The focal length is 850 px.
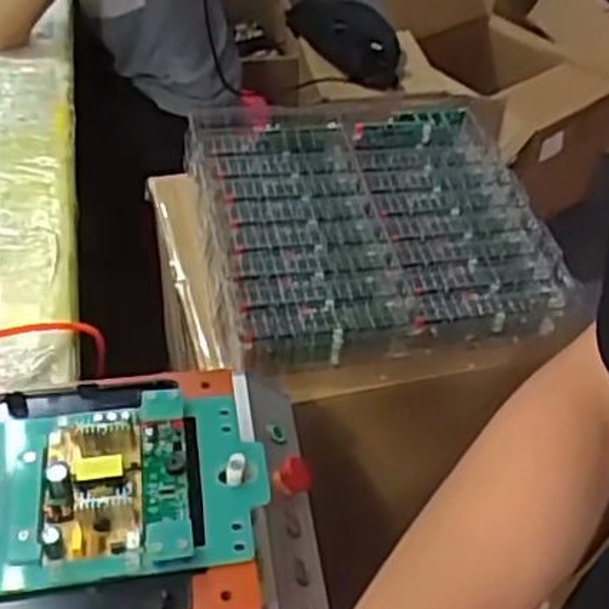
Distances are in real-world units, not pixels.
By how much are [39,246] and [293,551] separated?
22.21 inches

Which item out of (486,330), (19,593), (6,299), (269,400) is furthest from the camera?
(6,299)

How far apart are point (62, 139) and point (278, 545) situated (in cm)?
73.9

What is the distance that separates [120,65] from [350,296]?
890mm

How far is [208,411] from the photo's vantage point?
0.604 metres

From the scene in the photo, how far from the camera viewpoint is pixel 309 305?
0.860 meters

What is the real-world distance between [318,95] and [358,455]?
862mm

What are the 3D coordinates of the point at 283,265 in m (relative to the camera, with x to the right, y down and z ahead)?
(-0.021, -0.041, 0.894)

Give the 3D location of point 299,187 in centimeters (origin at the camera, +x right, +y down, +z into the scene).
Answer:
(-0.5, -13.4, 98.9)

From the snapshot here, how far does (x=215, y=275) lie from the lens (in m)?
0.867

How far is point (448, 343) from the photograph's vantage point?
87.1cm

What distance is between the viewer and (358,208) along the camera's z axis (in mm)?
963

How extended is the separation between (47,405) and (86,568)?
0.469 feet

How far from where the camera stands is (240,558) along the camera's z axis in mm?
529

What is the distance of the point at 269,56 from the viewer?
2.052m

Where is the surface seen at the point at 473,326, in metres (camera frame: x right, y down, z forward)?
(0.176, 0.023, 0.866)

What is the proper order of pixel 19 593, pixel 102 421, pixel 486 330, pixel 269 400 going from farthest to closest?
pixel 486 330 > pixel 269 400 > pixel 102 421 > pixel 19 593

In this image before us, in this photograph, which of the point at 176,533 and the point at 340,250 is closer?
the point at 176,533

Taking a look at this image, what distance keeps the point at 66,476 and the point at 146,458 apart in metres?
0.058

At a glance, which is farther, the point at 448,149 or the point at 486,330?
the point at 448,149

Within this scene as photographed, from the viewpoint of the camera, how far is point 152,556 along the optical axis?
1.677 ft

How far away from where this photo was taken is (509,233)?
952 millimetres

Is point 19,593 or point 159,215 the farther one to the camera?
point 159,215
